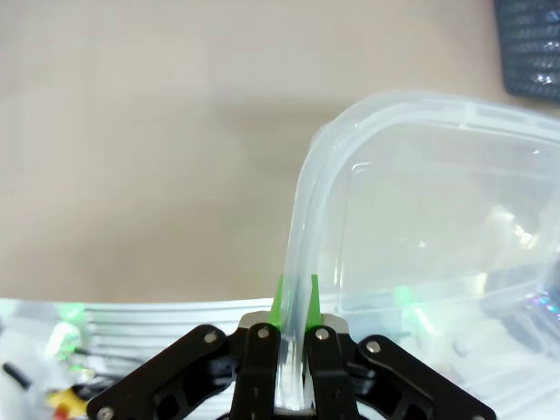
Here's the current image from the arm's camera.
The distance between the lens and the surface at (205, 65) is 0.300 m.
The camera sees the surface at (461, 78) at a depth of 0.340 m.
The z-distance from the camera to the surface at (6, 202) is 0.307 m.
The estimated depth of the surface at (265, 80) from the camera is 0.314 m.
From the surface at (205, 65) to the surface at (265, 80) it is 0.061 m.
